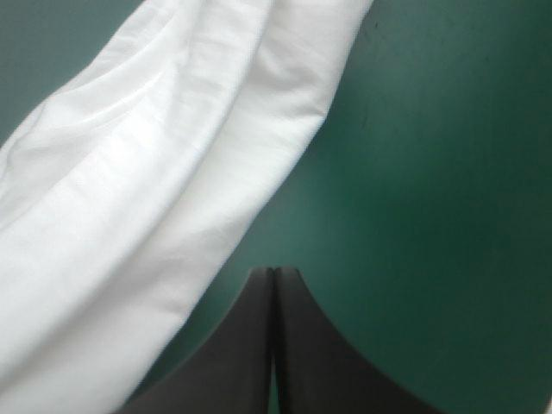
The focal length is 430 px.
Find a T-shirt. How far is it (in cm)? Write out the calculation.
Pixel: (130, 191)
Edge pixels: (39, 104), (237, 242)
Size in the image = sqrt((237 - 39)^2 + (242 - 104)^2) = 241 px
True size ≈ 14.2 cm
Distance = focal length * true size / size in the image = 430 * 14.2 / 241 = 25.3 cm
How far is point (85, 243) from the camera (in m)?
0.237
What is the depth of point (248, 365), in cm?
7.1
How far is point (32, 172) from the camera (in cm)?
24.3
